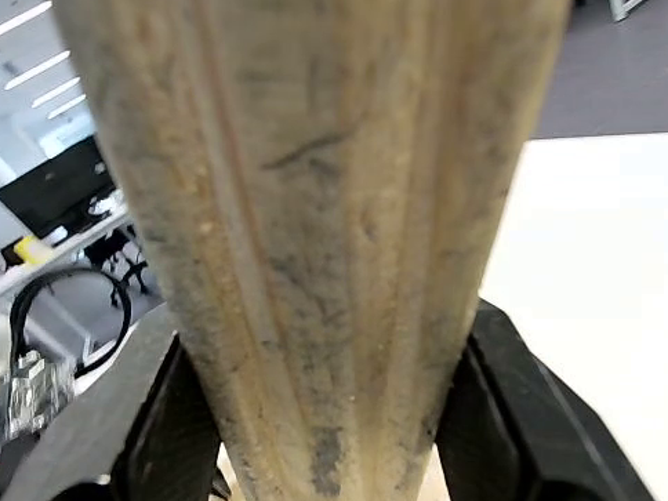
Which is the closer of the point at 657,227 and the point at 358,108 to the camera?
the point at 358,108

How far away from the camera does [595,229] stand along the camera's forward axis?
32.6 centimetres

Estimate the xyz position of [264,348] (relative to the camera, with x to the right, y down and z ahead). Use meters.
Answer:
(-0.010, 0.014, 0.059)

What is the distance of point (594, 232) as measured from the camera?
0.326m

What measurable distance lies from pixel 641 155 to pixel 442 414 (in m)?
0.402

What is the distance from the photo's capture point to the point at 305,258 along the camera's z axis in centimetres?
5.3

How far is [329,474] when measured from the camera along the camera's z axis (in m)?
0.076

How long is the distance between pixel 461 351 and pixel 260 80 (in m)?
0.048

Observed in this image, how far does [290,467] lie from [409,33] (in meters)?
0.071

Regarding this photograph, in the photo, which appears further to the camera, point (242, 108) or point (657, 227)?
point (657, 227)

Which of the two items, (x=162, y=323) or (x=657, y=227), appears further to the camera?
(x=657, y=227)

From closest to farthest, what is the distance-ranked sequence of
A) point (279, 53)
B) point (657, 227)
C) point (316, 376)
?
point (279, 53), point (316, 376), point (657, 227)

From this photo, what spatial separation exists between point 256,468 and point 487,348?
0.048 m

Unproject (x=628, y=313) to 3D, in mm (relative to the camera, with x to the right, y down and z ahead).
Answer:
(178, 39, 256)

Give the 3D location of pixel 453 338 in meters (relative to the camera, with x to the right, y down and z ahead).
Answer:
(0.017, 0.013, 0.061)

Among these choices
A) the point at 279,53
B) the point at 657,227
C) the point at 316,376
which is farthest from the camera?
the point at 657,227

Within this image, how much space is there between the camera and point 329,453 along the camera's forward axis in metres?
0.072

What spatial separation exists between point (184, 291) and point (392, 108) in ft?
0.116

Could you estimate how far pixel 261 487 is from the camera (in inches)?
3.22

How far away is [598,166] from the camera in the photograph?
390 millimetres

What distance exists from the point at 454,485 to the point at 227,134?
0.066 m

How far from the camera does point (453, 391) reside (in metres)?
0.069

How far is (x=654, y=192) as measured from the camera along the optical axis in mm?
325
